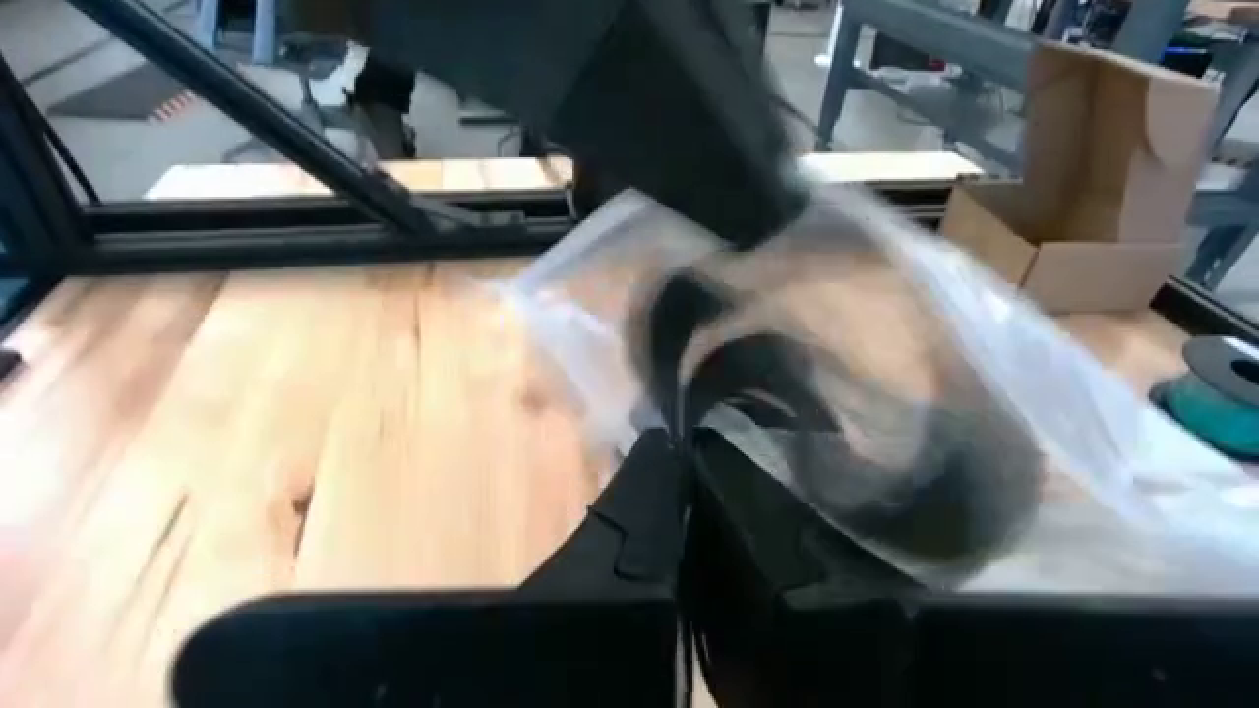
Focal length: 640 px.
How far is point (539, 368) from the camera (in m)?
0.36
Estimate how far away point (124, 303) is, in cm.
38.5
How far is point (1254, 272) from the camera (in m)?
2.07
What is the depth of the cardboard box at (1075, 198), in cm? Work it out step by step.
Actual size ~ 15.0 cm
Endpoints: (1043, 305), (1118, 58)
Size in the image = sqrt((1118 - 1043)**2 + (305 - 58)**2) = 258 px
Depth = focal length * actual size / size in the image = 640 * 15.0 / 258 = 37.2 cm
